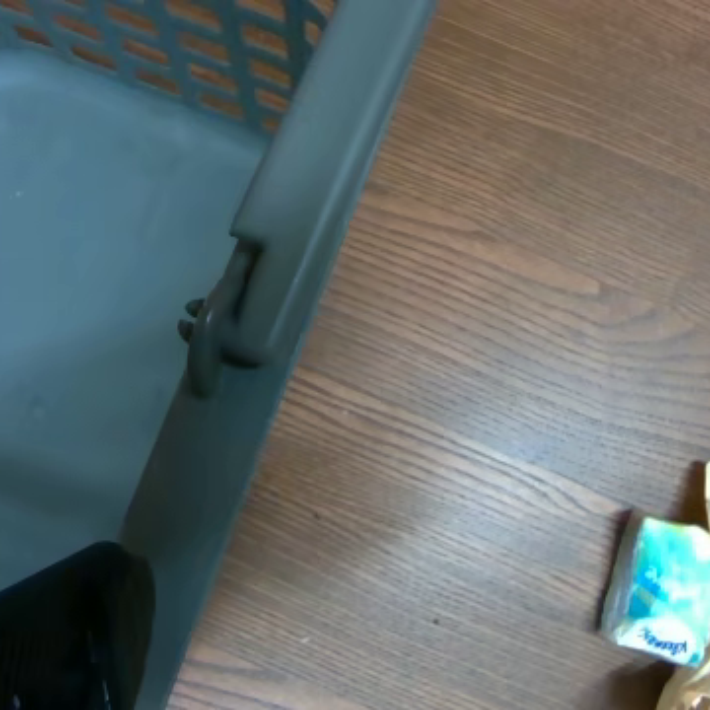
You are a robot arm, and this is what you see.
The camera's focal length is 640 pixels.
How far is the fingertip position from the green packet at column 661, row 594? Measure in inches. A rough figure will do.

Approx. 12 inches

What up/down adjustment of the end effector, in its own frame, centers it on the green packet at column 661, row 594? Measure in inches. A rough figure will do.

Down by 8 inches

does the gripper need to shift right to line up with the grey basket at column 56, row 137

No

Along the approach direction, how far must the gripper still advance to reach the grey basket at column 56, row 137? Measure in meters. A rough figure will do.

Approx. 0.32 meters

